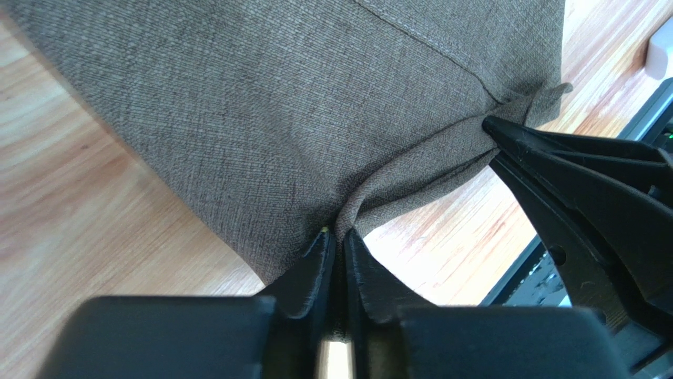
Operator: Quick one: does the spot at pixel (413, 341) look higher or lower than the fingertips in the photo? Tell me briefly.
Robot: In the photo, the spot at pixel (413, 341) appears lower than the fingertips.
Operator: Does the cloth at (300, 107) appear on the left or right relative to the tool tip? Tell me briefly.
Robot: Left.
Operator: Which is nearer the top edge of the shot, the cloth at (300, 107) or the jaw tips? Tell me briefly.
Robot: The cloth at (300, 107) is nearer the top of the shot than the jaw tips.
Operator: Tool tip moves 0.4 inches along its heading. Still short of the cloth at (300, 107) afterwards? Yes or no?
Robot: yes
